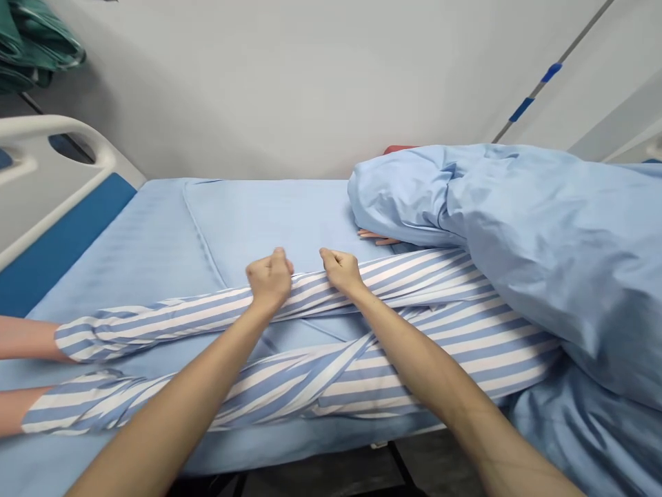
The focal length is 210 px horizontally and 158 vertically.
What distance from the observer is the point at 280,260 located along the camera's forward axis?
0.30m

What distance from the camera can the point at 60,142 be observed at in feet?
3.06

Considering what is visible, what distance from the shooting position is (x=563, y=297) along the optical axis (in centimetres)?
24.5

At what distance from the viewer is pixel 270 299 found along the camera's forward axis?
282mm

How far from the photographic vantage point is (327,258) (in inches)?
14.06

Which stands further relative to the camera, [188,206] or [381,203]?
[188,206]

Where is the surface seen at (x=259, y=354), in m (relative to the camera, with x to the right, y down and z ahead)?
(-0.130, 0.252, 0.393)

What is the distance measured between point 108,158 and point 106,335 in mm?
636

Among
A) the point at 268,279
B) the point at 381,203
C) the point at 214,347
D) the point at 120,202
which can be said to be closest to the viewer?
the point at 214,347

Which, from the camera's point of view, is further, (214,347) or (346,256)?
(346,256)

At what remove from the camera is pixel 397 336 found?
0.934 ft

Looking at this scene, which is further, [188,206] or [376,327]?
[188,206]

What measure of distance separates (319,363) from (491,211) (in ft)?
1.27

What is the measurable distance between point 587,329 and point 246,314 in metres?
0.40

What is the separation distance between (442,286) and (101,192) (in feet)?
2.91

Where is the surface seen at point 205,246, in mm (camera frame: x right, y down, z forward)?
(-319, -8, 560)

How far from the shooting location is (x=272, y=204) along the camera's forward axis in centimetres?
68.4

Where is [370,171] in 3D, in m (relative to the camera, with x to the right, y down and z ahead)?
(0.097, -0.246, 0.518)

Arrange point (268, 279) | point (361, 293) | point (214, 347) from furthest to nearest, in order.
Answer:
point (361, 293)
point (268, 279)
point (214, 347)

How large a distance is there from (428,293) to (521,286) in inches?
5.66

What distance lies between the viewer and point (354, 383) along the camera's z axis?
0.29 meters

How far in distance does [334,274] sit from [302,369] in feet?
0.60

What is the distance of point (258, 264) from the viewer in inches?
11.86
